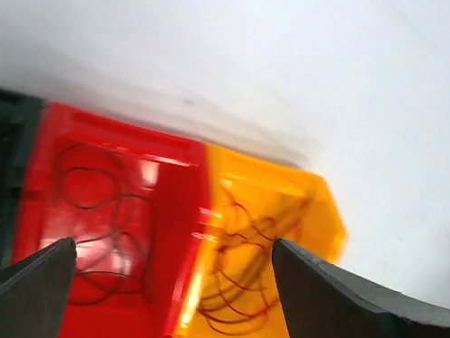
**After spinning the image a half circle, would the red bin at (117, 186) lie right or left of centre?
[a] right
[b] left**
[a]

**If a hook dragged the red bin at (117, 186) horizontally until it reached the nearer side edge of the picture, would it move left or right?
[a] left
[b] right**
[a]

